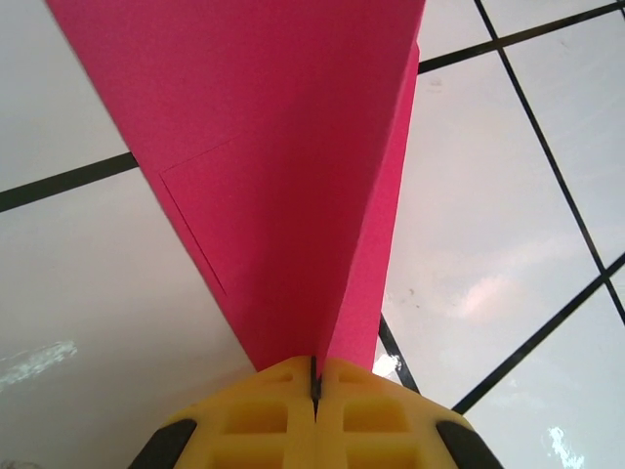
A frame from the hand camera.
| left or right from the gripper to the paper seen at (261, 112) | Left |
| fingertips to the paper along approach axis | 0.039m |
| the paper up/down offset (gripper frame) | Up 0.056m |
